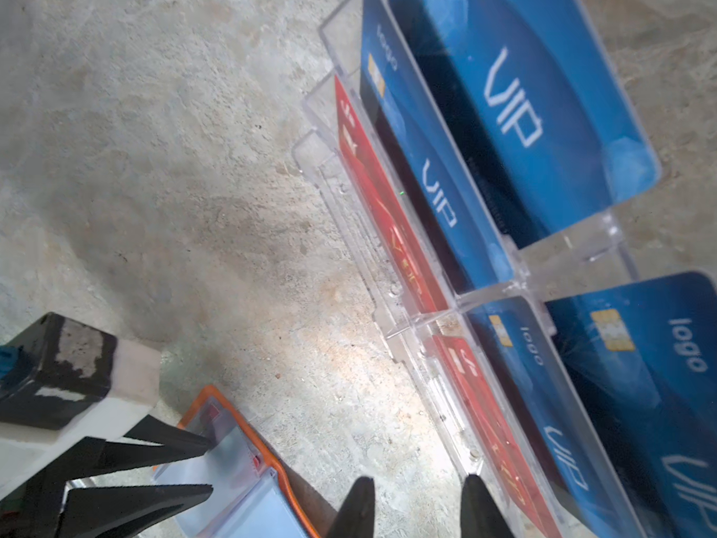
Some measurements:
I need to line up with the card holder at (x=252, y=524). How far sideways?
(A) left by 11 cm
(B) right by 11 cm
(A) left by 11 cm
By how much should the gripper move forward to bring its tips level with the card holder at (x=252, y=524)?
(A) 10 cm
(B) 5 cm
(A) 10 cm
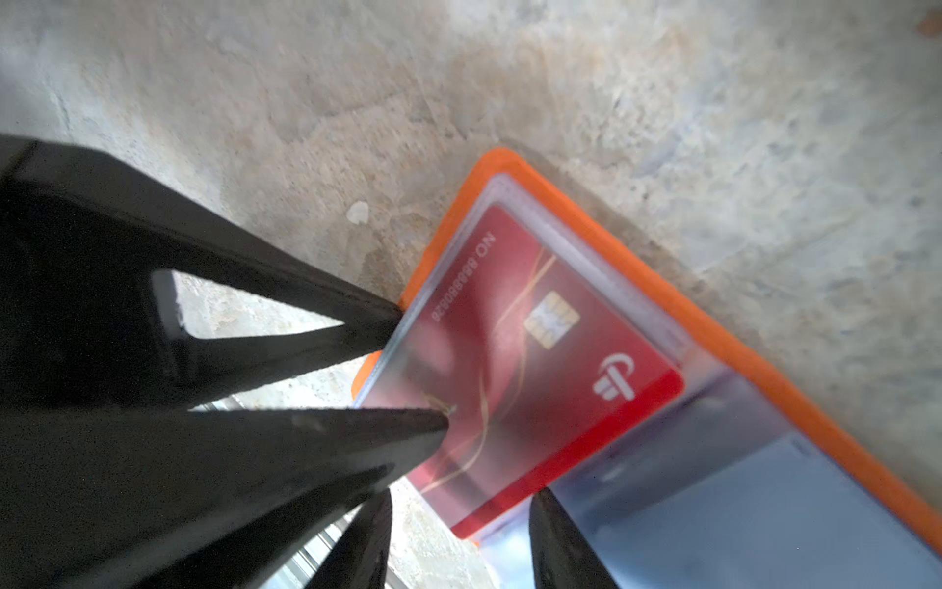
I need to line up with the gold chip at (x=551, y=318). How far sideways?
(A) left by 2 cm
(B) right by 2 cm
(B) right by 2 cm
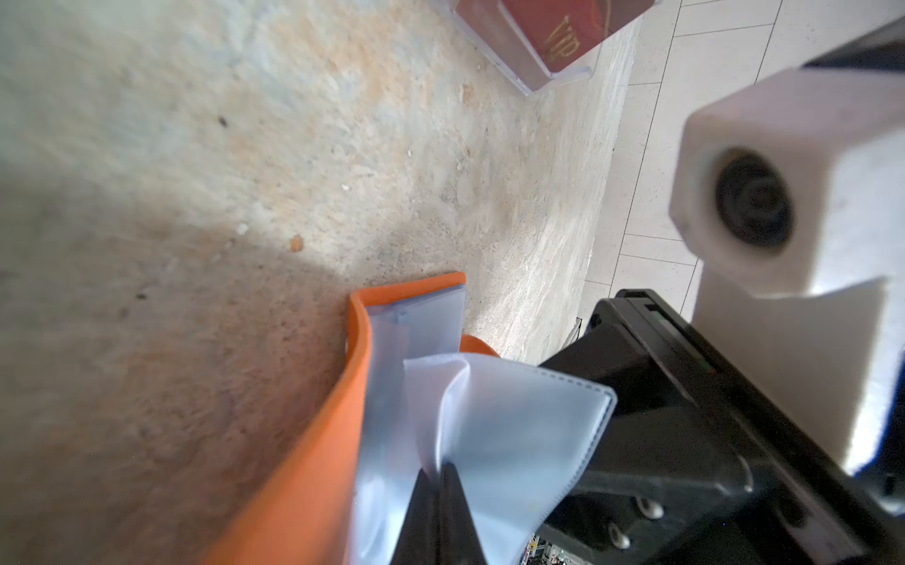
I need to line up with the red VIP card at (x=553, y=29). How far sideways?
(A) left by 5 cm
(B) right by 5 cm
(B) right by 5 cm
